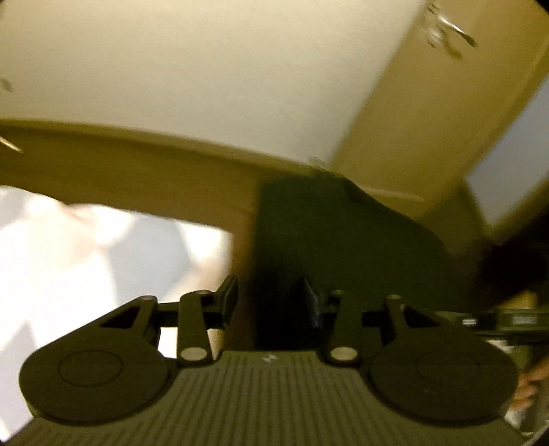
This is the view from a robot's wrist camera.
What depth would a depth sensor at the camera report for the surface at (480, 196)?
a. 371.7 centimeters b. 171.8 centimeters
b
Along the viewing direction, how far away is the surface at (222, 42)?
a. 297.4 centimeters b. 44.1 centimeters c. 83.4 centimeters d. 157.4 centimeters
c
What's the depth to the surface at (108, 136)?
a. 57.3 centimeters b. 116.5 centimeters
b
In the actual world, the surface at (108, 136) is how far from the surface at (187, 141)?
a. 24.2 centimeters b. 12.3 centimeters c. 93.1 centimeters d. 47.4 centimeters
d
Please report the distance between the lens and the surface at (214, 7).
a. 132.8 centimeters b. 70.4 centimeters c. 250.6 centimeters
b
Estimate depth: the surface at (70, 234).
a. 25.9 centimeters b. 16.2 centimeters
a
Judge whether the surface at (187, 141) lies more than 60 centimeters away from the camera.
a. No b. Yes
b
